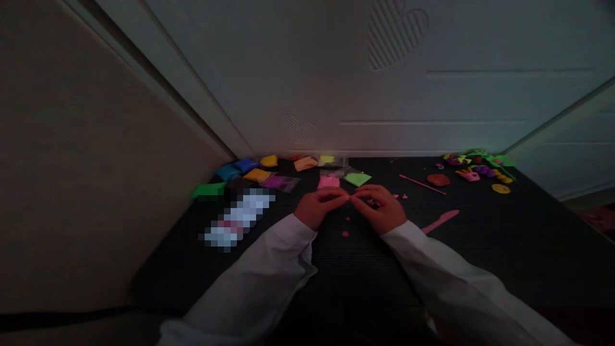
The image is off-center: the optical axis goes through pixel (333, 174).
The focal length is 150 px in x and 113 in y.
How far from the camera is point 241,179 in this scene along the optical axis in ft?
1.194

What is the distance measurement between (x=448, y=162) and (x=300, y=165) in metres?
0.396

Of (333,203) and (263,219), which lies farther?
(263,219)

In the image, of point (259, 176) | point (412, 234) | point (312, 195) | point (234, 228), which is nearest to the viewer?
point (412, 234)

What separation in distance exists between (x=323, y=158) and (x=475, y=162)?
39.9 centimetres

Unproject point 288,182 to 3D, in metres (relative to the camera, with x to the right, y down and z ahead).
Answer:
(-0.105, 0.026, 0.355)

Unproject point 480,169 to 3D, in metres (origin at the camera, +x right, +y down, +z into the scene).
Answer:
(0.368, -0.014, 0.380)

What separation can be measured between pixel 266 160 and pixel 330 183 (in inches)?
7.87

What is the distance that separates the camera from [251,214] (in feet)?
1.002

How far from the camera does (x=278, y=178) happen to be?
36.7cm

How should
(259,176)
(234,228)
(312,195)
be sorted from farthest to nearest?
(259,176)
(234,228)
(312,195)

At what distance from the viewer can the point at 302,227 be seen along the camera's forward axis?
0.226m

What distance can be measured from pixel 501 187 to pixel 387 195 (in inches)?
12.15

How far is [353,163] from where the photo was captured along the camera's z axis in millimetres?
413

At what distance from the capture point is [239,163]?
404mm

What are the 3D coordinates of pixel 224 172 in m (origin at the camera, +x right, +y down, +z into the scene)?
(-0.270, -0.006, 0.380)

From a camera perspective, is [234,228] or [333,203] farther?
[234,228]

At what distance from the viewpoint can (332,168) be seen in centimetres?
39.9

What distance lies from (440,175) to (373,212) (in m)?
0.260

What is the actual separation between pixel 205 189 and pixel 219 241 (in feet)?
0.525

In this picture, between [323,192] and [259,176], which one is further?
[259,176]

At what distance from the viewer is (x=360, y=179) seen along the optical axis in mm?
363

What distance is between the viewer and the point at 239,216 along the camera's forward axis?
1.002 ft
